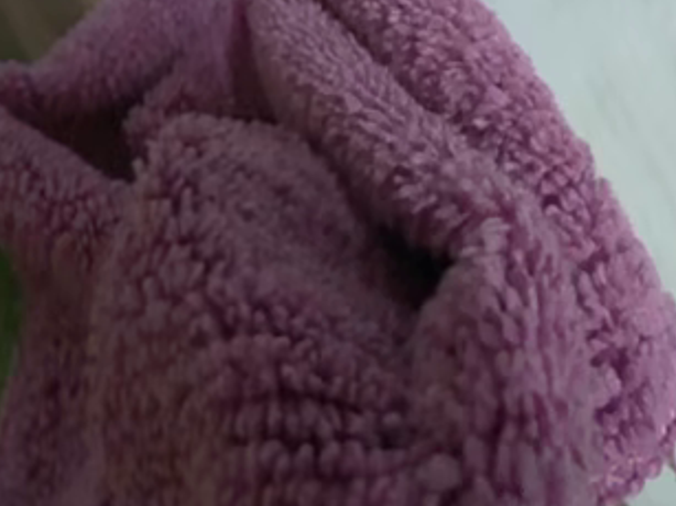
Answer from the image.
**I'd like the distance from the camera to the spot at pixel (646, 185). Use a full sentence.**
Relative to the camera, the spot at pixel (646, 185) sits at a depth of 30.1 cm.

**I'm trying to tell which is farther from the camera, the spot at pixel (668, 234) or the spot at pixel (525, 421). Use a full sentence.**
As for the spot at pixel (668, 234) and the spot at pixel (525, 421), the farther away is the spot at pixel (668, 234).

**Let me know how far beyond the spot at pixel (23, 29) the spot at pixel (674, 106) sits along the viewing direction. Use a full sentence.**
Measured from the camera, the spot at pixel (674, 106) sits behind the spot at pixel (23, 29) by 7.3 cm.

